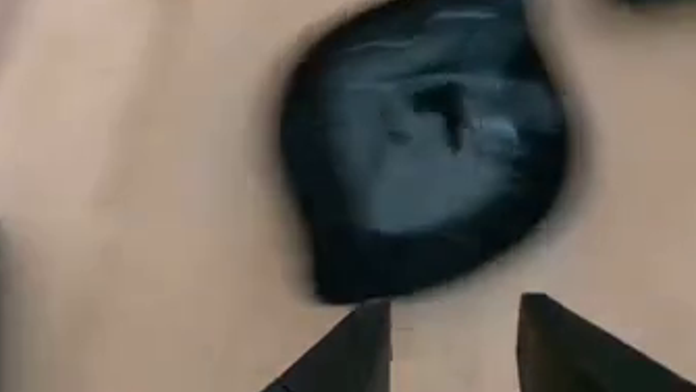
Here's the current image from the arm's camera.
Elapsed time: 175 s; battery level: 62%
> How far away from the viewer does the point at (456, 146) sit? (in cm) Tell me briefly.
19.6 centimetres or so.
> Looking at this photo, what's the depth of the point at (19, 73)? (in cm) Tell me briefly.
Somewhere near 21.7 centimetres.
> What's the distance to the rounded plate at (422, 131) from the camera position? (in cm) Tell me briefly.
About 19.7 centimetres from the camera.
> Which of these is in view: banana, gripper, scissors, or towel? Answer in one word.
Gripper
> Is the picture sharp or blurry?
The picture is blurry, with soft, smeared edges.
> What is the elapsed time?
175 seconds
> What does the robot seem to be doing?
Possibly reaching for an object
